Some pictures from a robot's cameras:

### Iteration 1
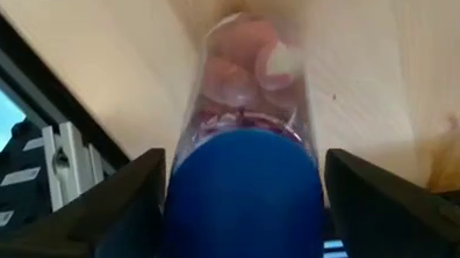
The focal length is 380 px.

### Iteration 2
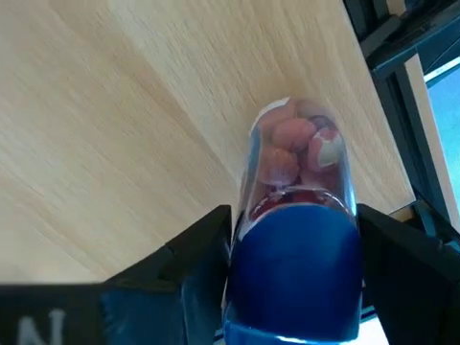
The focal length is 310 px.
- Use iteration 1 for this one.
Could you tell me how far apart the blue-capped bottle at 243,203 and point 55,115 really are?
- Around 4.9 in.
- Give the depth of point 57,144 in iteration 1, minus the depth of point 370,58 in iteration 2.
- 1.0 in.
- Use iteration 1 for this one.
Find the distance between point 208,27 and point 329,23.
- Around 1.7 in.
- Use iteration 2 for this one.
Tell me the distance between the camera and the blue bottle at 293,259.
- Around 3.1 in.
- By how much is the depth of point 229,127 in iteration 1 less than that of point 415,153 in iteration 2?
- 3.6 in.
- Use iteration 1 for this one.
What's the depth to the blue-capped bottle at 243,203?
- Around 3.2 in.
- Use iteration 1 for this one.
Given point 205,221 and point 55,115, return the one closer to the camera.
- Point 205,221.
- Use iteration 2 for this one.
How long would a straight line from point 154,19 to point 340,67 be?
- Around 3.3 in.
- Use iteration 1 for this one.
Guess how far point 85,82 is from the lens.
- Around 6.4 in.
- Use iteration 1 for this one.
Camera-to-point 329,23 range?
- Around 4.9 in.
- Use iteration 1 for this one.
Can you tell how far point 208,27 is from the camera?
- Around 5.3 in.
